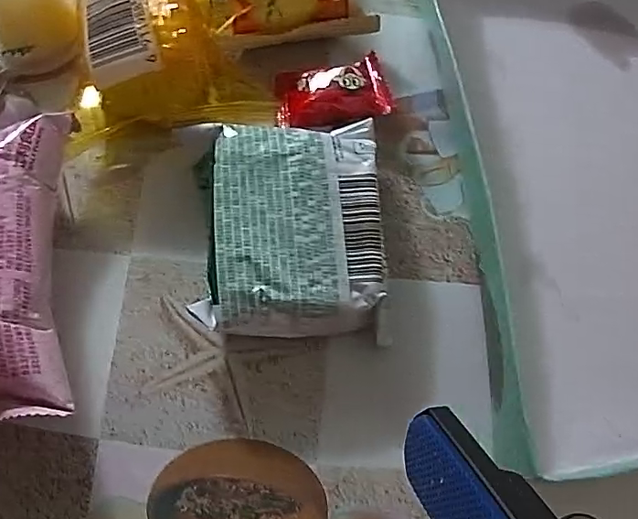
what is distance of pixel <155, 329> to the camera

17.1cm

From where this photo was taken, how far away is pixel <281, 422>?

16.5cm

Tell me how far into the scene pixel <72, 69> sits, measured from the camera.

20.7cm

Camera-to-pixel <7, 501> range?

14.2cm

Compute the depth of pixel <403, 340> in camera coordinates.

18.0cm

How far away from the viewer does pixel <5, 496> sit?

14.3cm

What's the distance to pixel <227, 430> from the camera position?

16.2cm

